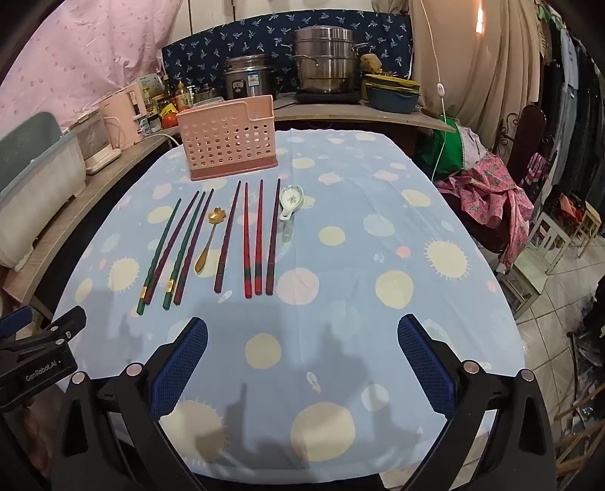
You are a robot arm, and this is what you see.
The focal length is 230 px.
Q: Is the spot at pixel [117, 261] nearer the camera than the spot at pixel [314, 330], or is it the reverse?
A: spot at pixel [314, 330]
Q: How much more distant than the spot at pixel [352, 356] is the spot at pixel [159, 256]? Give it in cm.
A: 9.4
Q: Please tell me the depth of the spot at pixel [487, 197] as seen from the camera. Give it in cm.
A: 75.7
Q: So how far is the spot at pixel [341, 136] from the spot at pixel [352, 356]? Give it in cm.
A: 56.7
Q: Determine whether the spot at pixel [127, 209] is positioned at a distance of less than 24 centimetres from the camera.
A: No.
